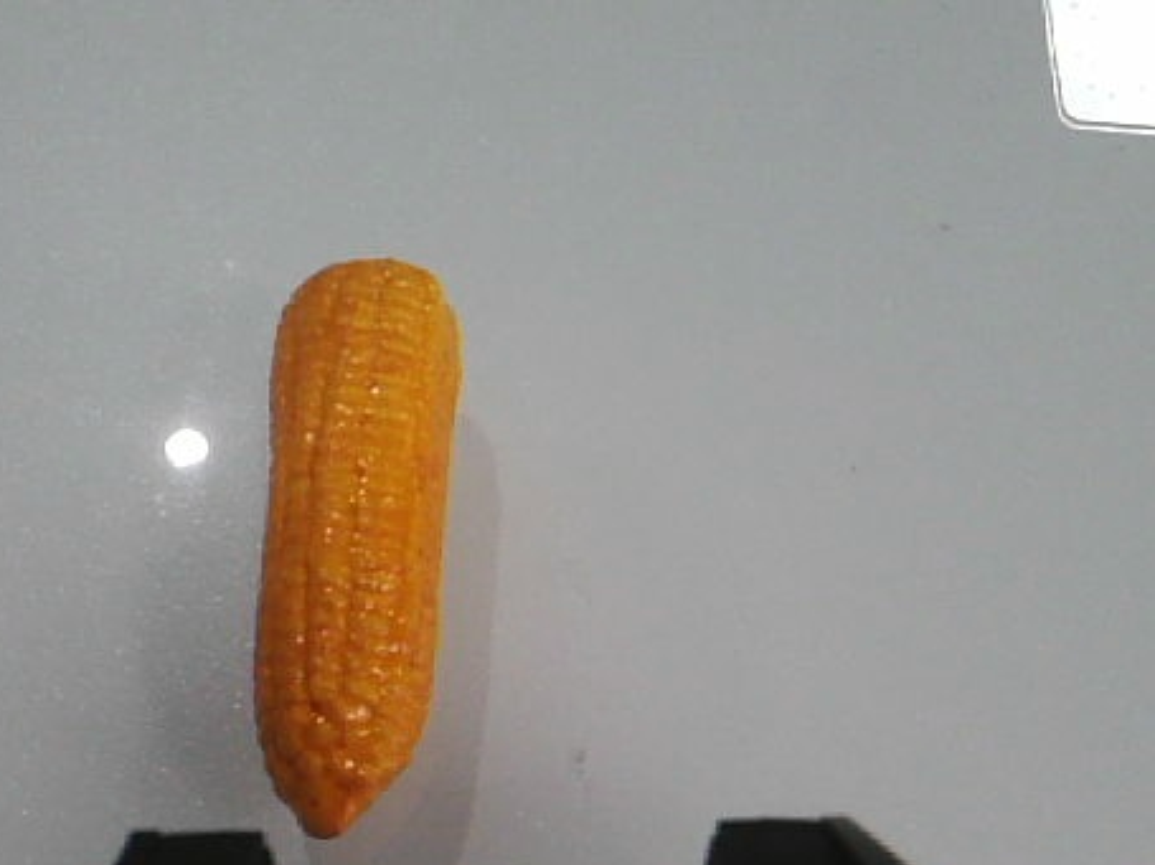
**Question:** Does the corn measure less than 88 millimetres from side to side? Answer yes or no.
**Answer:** yes

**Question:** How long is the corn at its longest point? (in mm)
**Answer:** ~132 millimetres

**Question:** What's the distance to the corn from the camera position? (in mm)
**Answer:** ~279 millimetres

